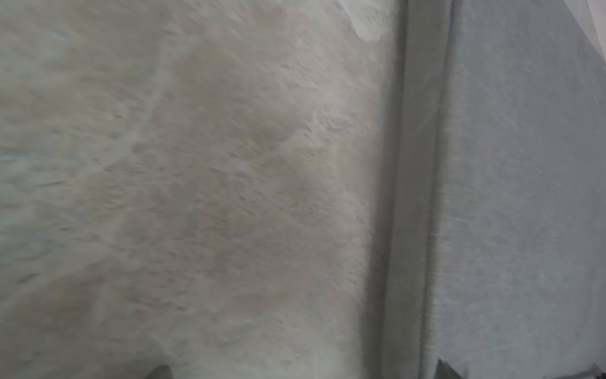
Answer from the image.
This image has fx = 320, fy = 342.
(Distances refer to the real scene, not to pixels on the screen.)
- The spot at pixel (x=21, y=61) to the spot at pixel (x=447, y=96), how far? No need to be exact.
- About 14 centimeters.
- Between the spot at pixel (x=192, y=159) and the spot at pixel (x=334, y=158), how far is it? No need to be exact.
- About 6 centimeters.
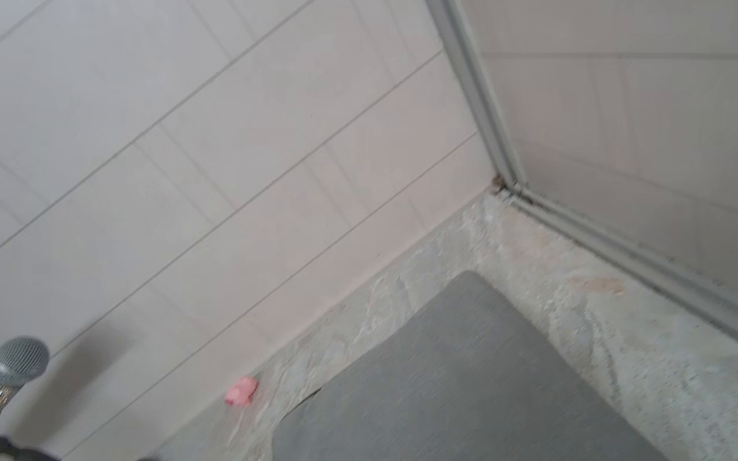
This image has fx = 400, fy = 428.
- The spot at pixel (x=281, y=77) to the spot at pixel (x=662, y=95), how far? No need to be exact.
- About 41 centimeters.
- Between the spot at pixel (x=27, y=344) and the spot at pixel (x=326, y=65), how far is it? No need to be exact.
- About 48 centimeters.
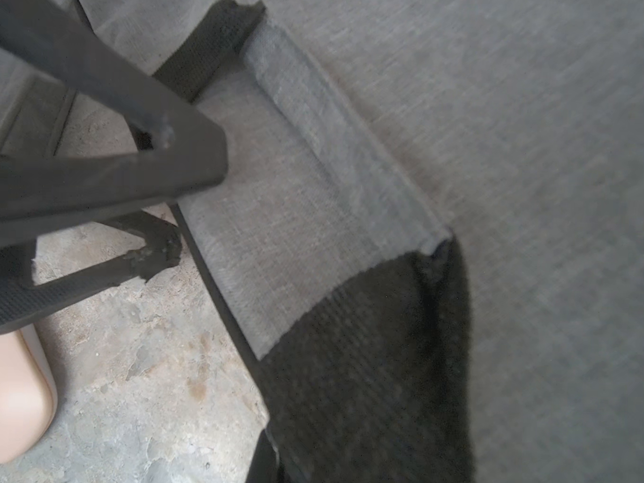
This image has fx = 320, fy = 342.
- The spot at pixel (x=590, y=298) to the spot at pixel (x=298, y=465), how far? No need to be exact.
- About 8 centimeters.
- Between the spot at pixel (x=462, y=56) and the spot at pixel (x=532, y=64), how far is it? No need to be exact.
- About 2 centimeters.
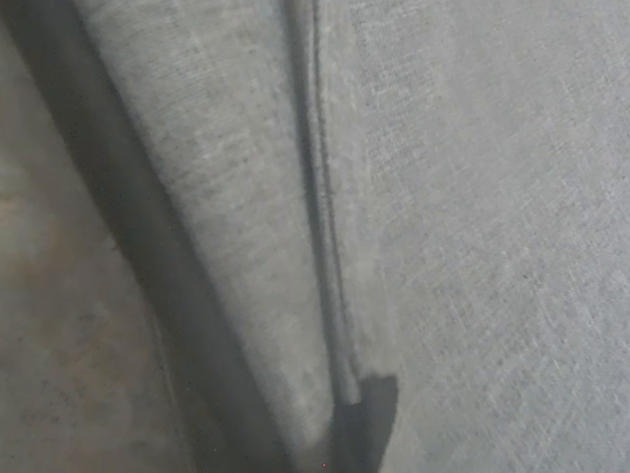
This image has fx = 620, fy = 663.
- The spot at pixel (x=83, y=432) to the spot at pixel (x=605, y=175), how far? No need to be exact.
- About 15 centimeters.
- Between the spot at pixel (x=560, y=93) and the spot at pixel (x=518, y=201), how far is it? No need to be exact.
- About 5 centimeters.
